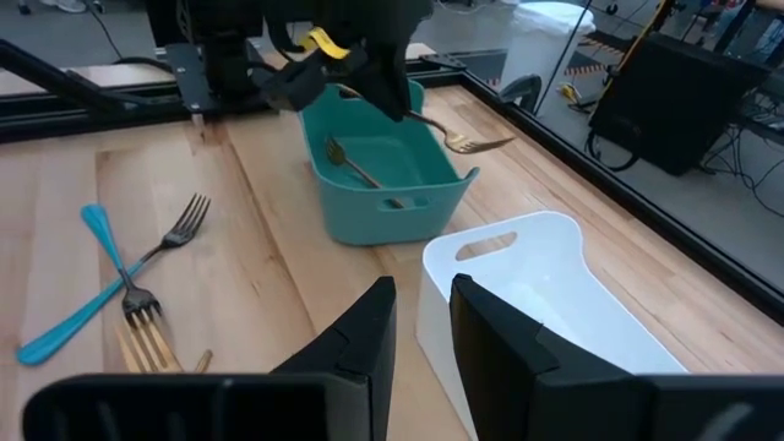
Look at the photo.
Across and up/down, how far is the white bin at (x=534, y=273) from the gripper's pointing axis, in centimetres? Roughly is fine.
Right: 12cm / down: 11cm.
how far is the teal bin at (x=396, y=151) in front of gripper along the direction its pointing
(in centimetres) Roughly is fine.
Approx. 39cm.
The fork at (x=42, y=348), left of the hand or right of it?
Left.
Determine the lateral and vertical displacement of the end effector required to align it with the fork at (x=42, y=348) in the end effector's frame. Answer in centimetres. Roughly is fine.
Left: 24cm / down: 12cm.
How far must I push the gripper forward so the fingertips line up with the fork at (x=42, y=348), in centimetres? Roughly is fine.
Approx. 12cm.
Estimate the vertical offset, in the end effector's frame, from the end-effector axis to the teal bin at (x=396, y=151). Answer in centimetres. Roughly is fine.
Down: 4cm.
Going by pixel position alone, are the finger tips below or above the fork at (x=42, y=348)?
Above.
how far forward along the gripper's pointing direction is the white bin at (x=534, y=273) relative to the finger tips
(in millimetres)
Approx. 212mm.
